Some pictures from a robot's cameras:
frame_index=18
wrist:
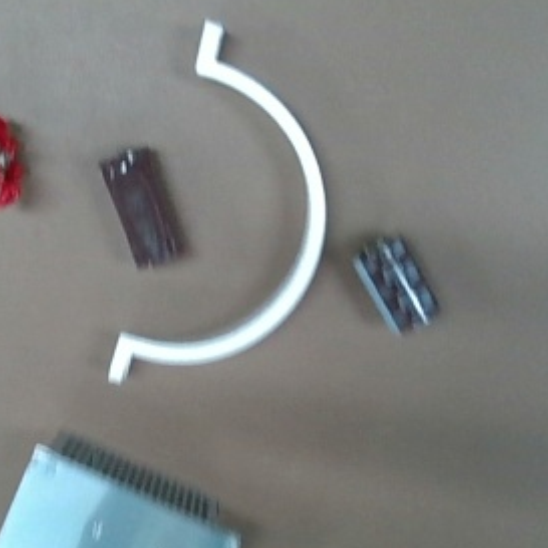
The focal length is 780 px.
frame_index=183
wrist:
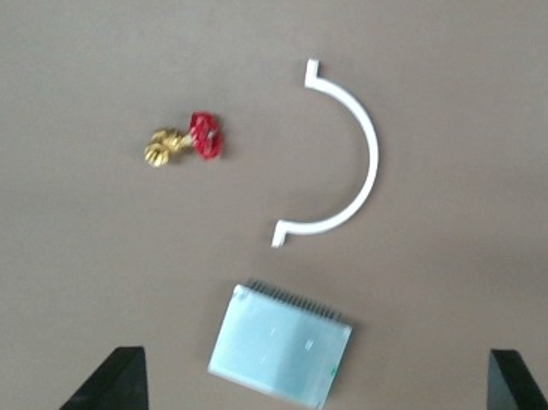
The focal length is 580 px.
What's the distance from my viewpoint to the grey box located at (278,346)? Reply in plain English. Around 24.1 inches.
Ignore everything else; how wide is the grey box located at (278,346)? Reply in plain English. My estimate is 5.2 inches.
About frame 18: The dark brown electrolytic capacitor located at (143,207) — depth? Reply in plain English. Its depth is about 16.9 inches.
